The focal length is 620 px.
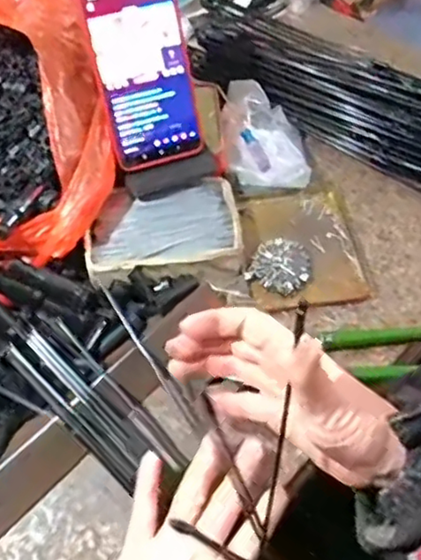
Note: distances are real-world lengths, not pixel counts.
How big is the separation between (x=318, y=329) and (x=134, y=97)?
9.49 inches

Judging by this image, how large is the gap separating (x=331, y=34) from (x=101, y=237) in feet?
1.392

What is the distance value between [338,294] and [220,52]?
0.978 feet

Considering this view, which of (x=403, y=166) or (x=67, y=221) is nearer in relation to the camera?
(x=67, y=221)

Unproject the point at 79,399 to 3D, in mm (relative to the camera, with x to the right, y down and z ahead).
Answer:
(-92, 82, 448)

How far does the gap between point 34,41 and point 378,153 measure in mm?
334

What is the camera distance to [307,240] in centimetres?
55.3

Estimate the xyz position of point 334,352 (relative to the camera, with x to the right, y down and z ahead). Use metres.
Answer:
(0.095, 0.054, 0.496)

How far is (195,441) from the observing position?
0.453 m

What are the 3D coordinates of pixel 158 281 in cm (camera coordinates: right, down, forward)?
(-4.3, 0.0, 51.9)

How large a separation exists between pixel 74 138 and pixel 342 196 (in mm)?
255

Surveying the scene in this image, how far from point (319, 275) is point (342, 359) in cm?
7.3

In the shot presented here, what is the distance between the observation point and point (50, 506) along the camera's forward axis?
436 mm

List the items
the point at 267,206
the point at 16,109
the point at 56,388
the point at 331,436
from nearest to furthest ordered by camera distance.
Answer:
the point at 331,436 < the point at 56,388 < the point at 16,109 < the point at 267,206

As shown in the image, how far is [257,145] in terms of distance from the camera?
58.0 cm

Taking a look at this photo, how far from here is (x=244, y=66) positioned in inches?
25.31

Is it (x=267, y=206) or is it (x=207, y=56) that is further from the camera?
(x=207, y=56)

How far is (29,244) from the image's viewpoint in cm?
47.6

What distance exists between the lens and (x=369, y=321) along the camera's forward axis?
512mm

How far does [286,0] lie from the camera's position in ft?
2.491

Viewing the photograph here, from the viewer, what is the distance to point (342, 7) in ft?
2.636

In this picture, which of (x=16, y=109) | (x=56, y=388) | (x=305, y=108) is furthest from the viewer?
(x=305, y=108)

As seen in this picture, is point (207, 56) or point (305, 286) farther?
point (207, 56)
